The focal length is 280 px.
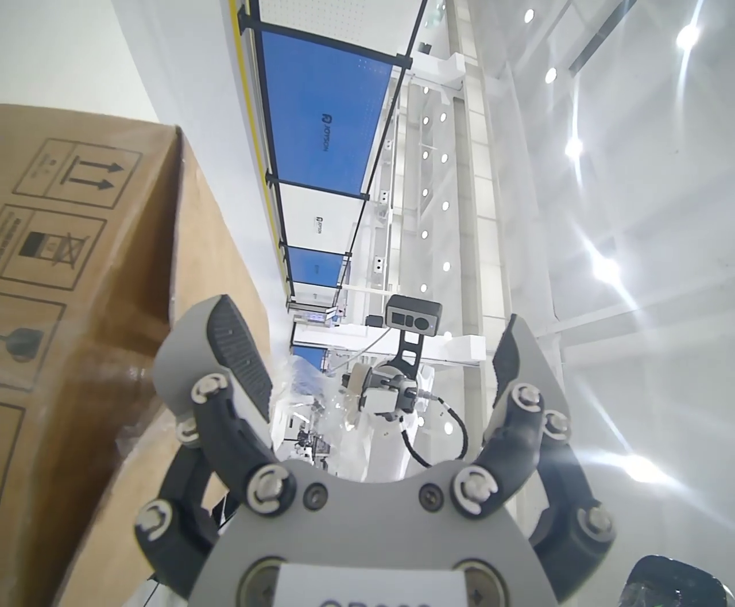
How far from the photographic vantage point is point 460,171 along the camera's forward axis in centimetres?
573.3

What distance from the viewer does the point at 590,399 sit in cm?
343.8

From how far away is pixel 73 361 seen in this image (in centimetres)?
9.0

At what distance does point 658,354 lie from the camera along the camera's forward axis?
2766 millimetres

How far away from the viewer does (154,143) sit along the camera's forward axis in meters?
0.12

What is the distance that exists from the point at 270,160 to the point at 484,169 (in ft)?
13.48

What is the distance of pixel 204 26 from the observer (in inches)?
52.04

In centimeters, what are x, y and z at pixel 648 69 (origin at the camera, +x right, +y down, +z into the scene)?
(331.3, -281.9, 281.1)

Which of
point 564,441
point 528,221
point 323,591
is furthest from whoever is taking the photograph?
point 528,221

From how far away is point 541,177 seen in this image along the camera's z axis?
436.0cm

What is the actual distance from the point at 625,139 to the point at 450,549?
16.106 feet

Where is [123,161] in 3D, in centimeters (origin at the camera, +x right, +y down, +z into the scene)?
(-10.9, -6.2, 11.3)

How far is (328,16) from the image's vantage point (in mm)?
1646

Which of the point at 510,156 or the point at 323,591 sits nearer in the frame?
the point at 323,591

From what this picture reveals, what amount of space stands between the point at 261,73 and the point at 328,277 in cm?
304.2

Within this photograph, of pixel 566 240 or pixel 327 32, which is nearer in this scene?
pixel 327 32

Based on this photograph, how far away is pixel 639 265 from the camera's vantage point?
3043 millimetres

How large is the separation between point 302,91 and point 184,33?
1028 millimetres

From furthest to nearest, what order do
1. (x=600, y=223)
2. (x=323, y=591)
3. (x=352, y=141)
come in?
(x=600, y=223) → (x=352, y=141) → (x=323, y=591)

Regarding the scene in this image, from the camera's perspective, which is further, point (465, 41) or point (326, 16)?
point (465, 41)

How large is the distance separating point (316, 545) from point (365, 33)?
2492 millimetres

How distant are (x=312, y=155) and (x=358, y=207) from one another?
0.78 meters

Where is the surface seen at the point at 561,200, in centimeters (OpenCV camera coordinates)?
(284.3, -156.0, 403.8)
